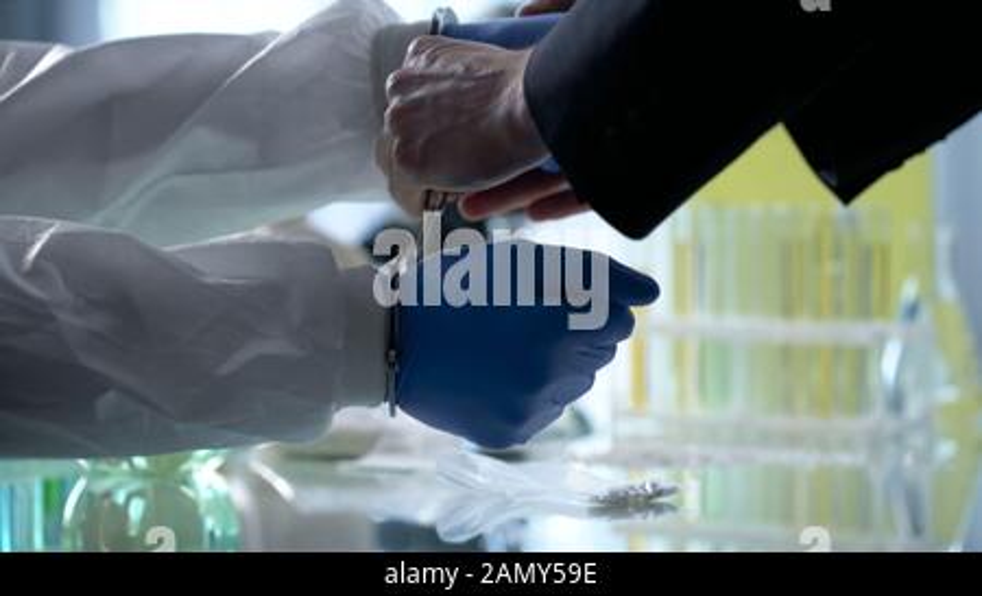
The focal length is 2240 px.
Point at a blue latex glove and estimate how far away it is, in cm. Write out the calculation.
Position in the image: (507, 354)
Endpoints: (396, 394), (657, 295)
Size in the image = sqrt((657 - 396)^2 + (394 - 295)^2) = 279 px
Real size: about 12.5 cm
Distance from the camera = focal length * real size / size in the image = 2240 * 12.5 / 279 = 100.4 cm
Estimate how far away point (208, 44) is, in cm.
110.7
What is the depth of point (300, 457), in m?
1.321
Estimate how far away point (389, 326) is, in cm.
99.8
